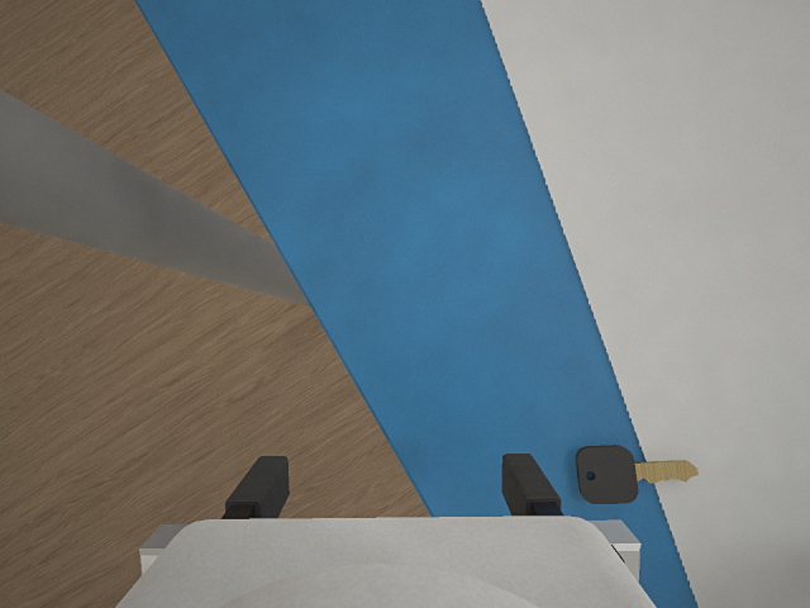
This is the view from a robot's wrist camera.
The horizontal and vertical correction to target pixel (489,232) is 44 millimetres right and 90 millimetres up.
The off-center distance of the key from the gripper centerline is 95 millimetres right.
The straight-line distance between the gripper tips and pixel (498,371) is 68 millimetres.
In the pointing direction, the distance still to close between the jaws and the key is 25 millimetres.
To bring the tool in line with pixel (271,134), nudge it left.
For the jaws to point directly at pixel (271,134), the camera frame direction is up.
